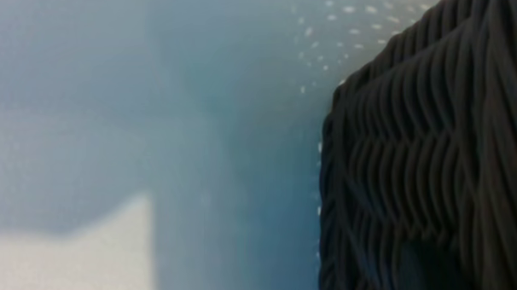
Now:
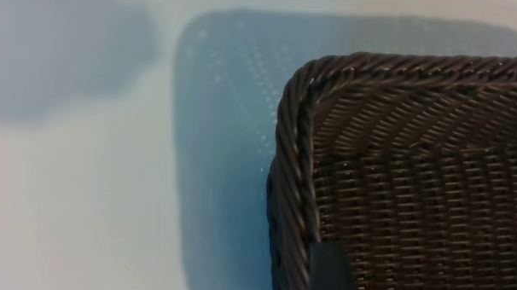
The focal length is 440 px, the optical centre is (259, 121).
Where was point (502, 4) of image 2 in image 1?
out of view
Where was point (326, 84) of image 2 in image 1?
moved
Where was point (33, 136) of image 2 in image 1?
out of view
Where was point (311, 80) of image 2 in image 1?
moved
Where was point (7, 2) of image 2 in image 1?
out of view
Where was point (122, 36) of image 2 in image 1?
out of view
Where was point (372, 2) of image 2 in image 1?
out of view
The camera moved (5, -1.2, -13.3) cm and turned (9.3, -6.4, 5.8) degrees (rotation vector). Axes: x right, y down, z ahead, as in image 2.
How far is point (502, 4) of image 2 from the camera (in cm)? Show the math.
In image 1: out of view, so can't triangulate
Depth by eye ≈ 20.6 cm
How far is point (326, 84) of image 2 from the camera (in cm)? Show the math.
In image 1: it moved, so can't triangulate
Depth by eye ≈ 11.8 cm
